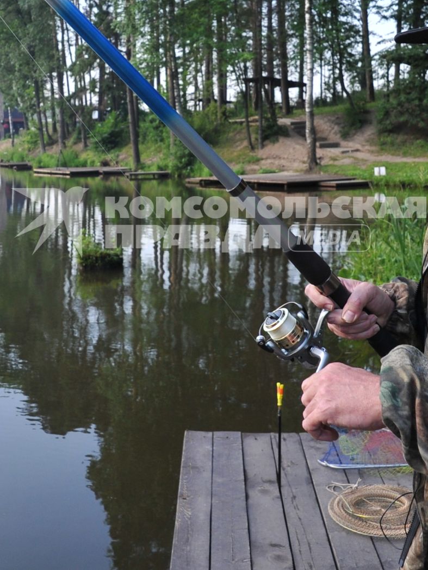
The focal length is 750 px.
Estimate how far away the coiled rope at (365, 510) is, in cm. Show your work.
Opposite edges: (327, 509), (411, 511)
Physical size ≈ 38.0 cm
Size in the image = √((411 - 327)² + (511 - 509)²) = 84 px
Depth = focal length · physical size / size in the image = 750 · 38.0 / 84 = 339.3 cm
